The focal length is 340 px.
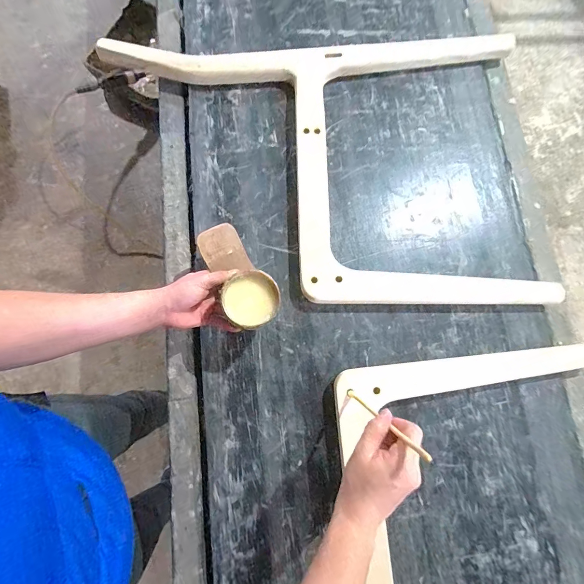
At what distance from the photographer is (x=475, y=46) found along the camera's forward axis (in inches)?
26.39

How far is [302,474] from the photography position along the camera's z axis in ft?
1.707

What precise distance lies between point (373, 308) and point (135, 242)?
1021 mm

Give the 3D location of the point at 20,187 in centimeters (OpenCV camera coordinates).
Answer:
(-104.7, -40.2, 133.0)

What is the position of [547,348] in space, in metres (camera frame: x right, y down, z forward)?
(0.408, 0.090, 0.550)

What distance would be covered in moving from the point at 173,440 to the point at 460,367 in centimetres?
46.0

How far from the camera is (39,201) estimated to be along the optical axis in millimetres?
1312

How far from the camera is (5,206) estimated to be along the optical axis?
1.300 m

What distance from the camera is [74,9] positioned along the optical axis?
1.431m

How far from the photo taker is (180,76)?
0.635 meters

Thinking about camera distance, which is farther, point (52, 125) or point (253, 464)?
point (52, 125)

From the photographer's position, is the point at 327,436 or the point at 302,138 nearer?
the point at 327,436

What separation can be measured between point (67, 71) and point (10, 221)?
0.668 metres

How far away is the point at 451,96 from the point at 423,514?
734mm

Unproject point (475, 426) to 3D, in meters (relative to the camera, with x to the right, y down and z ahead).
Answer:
(0.290, 0.213, 0.544)

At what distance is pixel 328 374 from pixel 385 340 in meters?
0.110

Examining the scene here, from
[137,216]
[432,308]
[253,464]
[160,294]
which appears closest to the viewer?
[160,294]

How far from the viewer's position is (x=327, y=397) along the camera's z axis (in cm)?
54.2

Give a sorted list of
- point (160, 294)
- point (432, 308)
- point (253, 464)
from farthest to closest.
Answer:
point (432, 308), point (253, 464), point (160, 294)

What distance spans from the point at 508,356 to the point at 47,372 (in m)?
1.342

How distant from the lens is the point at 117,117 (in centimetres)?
137.0

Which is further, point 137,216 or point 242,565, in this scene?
point 137,216

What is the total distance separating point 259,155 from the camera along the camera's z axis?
627mm
